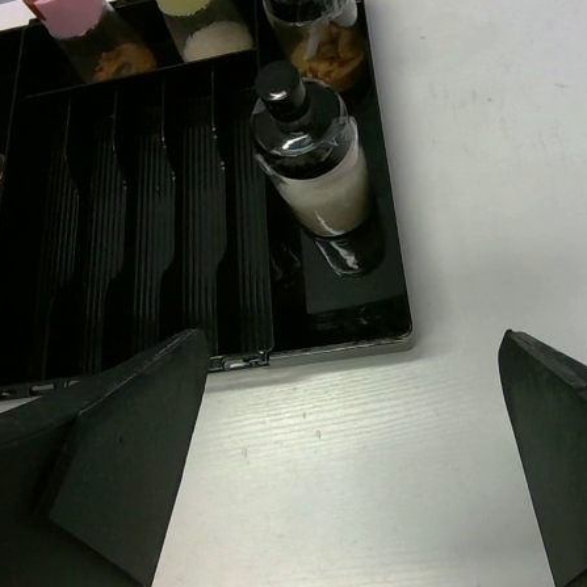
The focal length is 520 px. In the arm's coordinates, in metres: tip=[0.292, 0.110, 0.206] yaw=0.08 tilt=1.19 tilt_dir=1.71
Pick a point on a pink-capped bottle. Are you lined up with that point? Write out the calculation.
Pink-capped bottle: at (105, 49)
Spot straight below the gripper: (404, 402)
Gap right in the picture ~ -0.227 m
Gap up in the picture ~ 0.277 m
Picture right, in the arm's axes = (cos(yaw), sin(yaw)) = (cos(0.08), sin(0.08)) = (0.997, 0.080)
Picture up, in the arm's axes = (-sin(yaw), cos(yaw)) = (-0.080, 0.997)
Move = gap right * picture right + gap up * picture up = -0.227 * (0.997, 0.080) + 0.277 * (-0.080, 0.997) = (-0.248, 0.258) m
Target = tip + move = (0.292, 0.110) + (-0.248, 0.258) = (0.044, 0.368) m
Distance to move = sqrt((-0.248)**2 + 0.258**2) = 0.358 m
Lined up (within 0.02 m)? 0.358 >= 0.02, so no
